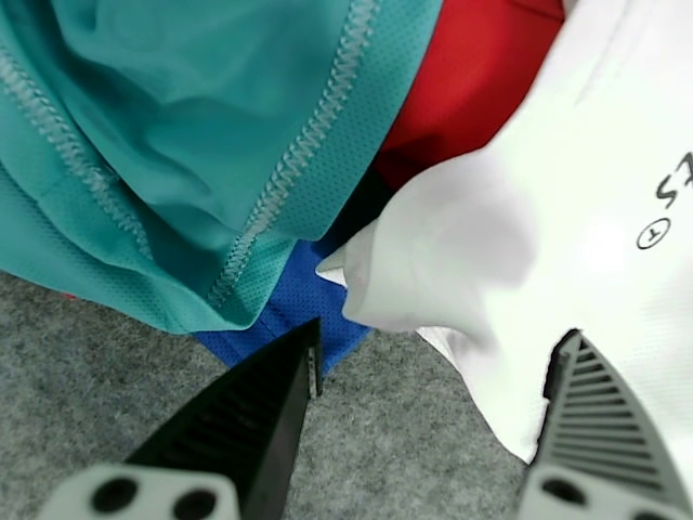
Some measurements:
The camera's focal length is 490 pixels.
Question: In this image, is the teal shirt @ (x=164, y=129) over 0.09 m away from the camera?
Answer: yes

Question: In this image, which is closer: pixel (x=396, y=450) or pixel (x=35, y=218)?
Answer: pixel (x=35, y=218)

Question: What's the camera's distance to pixel (x=408, y=26)? Use m. A rough figure will do. Digits only.
Answer: 0.10

Question: Is pixel (x=628, y=449) or pixel (x=526, y=101) the nearer one?
Answer: pixel (x=628, y=449)

Question: Between pixel (x=396, y=450) and the teal shirt @ (x=164, y=129), how far is it? Use m. A rough figure will do. Digits only.
Answer: 0.12

Question: Can you tell how far pixel (x=469, y=91) is from the camera? Use m. A rough figure will do. Digits only.
Answer: 0.11

